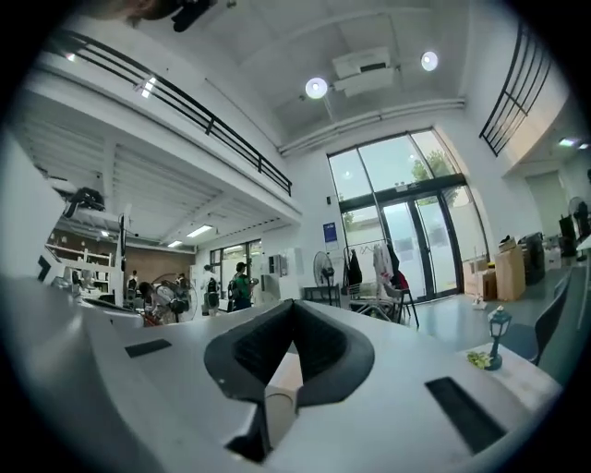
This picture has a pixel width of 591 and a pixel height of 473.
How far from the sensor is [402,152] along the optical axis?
3.000m

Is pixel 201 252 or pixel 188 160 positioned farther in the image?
pixel 201 252

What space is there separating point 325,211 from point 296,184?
1.302m

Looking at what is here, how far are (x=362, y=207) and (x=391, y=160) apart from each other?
1.631 meters

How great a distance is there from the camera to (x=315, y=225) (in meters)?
3.535

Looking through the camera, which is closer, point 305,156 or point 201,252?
point 305,156

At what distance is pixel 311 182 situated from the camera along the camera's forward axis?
3849 millimetres

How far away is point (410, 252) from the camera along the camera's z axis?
2.628 meters

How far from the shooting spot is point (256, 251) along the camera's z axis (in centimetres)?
460.6

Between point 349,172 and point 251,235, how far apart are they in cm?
359.8

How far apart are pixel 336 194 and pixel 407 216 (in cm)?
184.4

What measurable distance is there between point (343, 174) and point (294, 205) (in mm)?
1771

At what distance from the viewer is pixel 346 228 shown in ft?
11.195

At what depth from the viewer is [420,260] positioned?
248.2 centimetres

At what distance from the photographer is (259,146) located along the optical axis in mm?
3167

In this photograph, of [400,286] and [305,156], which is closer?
[400,286]

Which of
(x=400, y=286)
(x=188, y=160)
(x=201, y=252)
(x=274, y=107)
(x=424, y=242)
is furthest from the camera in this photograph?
(x=201, y=252)

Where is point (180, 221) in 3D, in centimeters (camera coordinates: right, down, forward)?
(-323.8, -36.0, 325.6)

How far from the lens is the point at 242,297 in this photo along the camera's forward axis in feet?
8.975

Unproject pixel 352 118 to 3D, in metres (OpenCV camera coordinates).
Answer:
(1.512, -3.122, 3.001)

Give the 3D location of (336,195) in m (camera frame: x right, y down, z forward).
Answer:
(1.044, -1.005, 3.483)

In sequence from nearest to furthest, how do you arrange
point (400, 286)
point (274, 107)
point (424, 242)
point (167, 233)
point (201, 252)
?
point (400, 286), point (424, 242), point (274, 107), point (167, 233), point (201, 252)

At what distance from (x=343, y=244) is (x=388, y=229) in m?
1.131
